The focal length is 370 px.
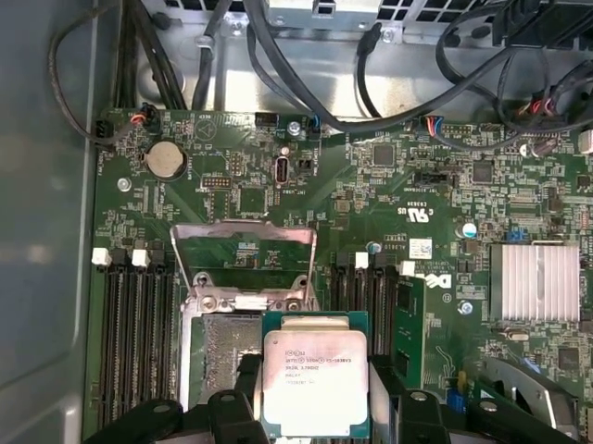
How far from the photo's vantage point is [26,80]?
0.15m

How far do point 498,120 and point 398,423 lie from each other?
0.652ft

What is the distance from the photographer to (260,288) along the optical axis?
0.672 ft

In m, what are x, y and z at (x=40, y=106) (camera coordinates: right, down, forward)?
(-0.112, -0.053, 0.161)

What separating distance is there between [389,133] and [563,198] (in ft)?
0.36

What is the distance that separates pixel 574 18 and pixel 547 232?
113 millimetres

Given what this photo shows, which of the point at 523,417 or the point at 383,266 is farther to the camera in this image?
the point at 383,266

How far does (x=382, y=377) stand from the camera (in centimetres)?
13.0

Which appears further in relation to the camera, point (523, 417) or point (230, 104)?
point (230, 104)

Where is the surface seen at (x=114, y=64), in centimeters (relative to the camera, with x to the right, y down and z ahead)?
(-10.9, -9.8, 22.0)

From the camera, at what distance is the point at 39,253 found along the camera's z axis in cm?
16.4

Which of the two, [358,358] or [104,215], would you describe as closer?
[358,358]

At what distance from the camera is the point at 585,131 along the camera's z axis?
0.698ft

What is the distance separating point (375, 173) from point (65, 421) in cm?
21.4

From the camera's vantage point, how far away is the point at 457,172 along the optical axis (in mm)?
212

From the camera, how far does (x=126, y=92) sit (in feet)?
0.73

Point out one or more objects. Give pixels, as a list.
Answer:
- cpu cover (242, 228)

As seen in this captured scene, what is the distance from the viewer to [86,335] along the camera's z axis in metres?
0.20
